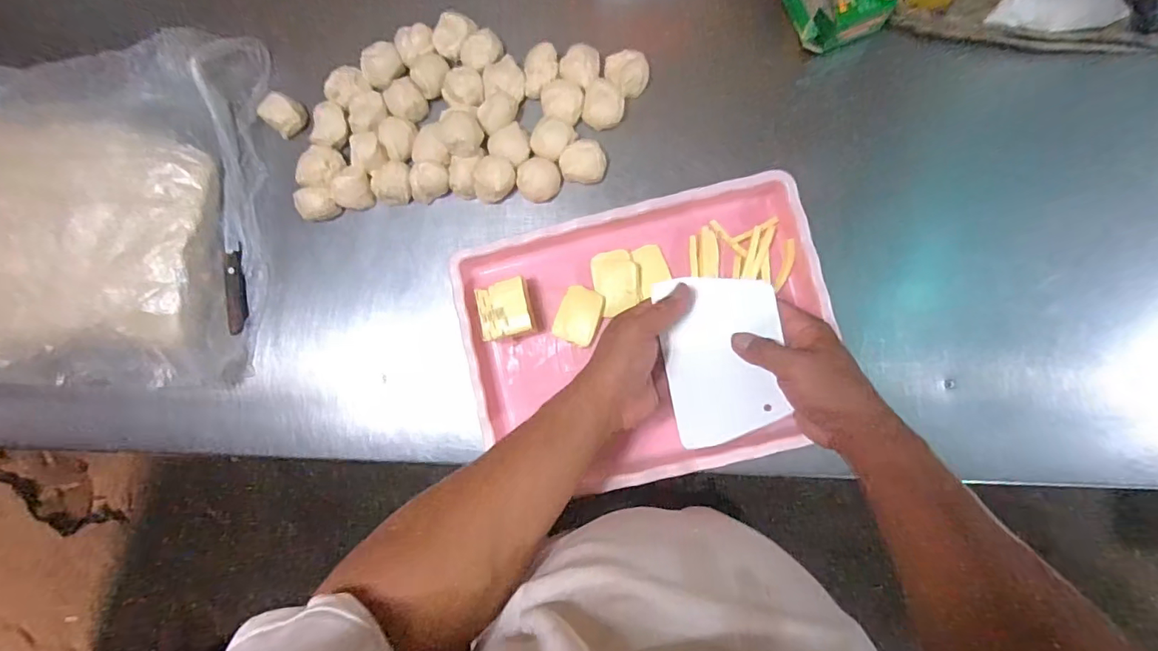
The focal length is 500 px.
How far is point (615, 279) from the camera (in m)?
0.531
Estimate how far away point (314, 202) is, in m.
0.548
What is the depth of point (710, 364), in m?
0.446
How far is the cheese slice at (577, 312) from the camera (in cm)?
54.0
